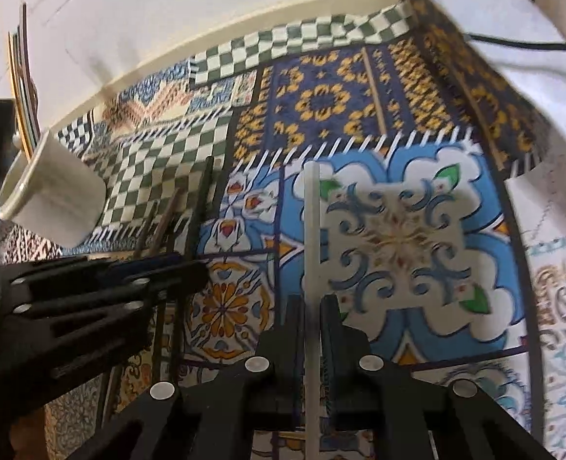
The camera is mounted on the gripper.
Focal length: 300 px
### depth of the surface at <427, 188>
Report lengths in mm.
155 millimeters.

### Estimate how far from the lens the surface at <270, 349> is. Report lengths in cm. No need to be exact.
8 centimeters.

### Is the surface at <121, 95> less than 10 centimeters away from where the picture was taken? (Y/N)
N.

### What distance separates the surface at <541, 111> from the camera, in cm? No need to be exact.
7 centimeters.

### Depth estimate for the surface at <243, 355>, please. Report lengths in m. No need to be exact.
0.15 meters.

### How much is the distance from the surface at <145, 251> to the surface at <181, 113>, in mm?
141 millimeters.

